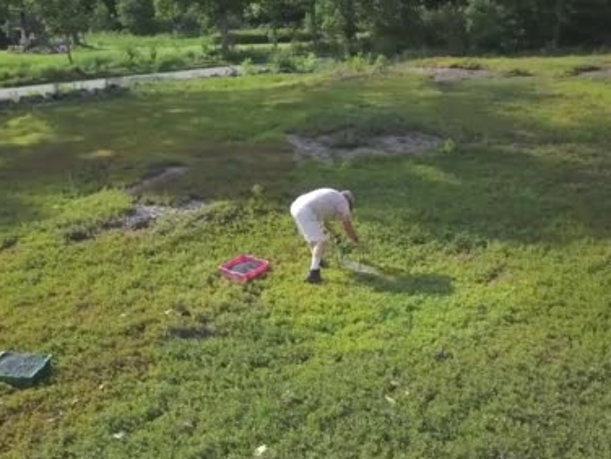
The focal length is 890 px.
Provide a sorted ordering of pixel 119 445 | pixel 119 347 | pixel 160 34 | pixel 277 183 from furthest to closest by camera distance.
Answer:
1. pixel 160 34
2. pixel 277 183
3. pixel 119 347
4. pixel 119 445

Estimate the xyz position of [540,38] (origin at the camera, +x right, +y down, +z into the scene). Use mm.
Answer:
(10313, -8394, 38476)

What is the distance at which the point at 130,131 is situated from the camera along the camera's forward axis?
17110 millimetres

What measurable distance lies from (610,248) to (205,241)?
478cm

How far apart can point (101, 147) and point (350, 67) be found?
1287 cm

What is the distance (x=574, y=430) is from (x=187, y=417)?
118 inches

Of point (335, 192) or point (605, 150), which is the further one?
point (605, 150)

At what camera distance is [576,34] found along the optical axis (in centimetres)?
3891

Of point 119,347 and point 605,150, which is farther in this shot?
point 605,150

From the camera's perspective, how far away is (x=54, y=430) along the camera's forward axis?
696cm

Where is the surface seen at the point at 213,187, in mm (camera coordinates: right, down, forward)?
(-1299, -588, 12688)

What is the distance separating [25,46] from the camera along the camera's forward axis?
54264 mm

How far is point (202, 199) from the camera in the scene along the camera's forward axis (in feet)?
40.4

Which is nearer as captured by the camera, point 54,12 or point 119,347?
point 119,347

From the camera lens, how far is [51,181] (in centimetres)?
1364

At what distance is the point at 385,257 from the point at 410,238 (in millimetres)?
628

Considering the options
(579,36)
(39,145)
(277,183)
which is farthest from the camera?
(579,36)

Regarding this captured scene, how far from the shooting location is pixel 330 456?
21.3ft

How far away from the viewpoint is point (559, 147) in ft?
48.0

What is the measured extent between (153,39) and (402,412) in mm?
50935

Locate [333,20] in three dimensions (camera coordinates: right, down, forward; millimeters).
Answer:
(1317, -9620, 40891)

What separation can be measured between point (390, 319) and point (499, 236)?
2.61 m

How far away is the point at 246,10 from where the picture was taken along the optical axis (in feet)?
143
